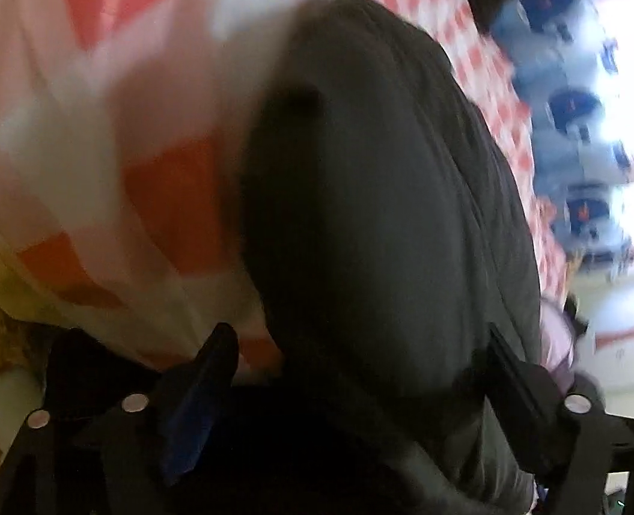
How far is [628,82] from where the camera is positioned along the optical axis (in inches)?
34.08

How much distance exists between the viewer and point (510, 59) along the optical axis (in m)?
1.037

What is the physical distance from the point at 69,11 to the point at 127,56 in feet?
0.096

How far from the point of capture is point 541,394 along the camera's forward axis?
0.250 ft

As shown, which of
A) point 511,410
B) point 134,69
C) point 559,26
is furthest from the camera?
point 559,26

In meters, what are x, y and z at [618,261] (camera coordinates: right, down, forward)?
(1.524, 0.053, 1.434)

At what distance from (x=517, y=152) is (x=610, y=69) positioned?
54.7cm

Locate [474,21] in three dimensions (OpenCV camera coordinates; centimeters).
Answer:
(44.6, -68.4, 84.5)

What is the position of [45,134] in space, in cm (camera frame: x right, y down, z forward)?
(-10.2, -4.2, 10.4)

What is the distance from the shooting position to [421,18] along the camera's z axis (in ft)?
1.782

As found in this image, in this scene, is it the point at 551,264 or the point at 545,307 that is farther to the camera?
the point at 551,264

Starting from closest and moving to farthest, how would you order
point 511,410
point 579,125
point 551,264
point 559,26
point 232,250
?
point 511,410 → point 232,250 → point 559,26 → point 579,125 → point 551,264

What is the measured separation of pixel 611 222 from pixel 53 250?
1.894 metres

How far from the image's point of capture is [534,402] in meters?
0.074

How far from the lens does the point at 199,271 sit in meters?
0.164

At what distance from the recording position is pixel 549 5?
0.831 metres

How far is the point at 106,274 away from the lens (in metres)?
0.156

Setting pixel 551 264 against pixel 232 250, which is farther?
pixel 551 264

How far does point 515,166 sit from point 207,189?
1.092m

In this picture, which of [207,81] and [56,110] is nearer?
[56,110]

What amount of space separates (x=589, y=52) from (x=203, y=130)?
1389 millimetres

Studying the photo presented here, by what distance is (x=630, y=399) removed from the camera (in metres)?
1.259

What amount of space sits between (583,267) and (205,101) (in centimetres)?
202.8
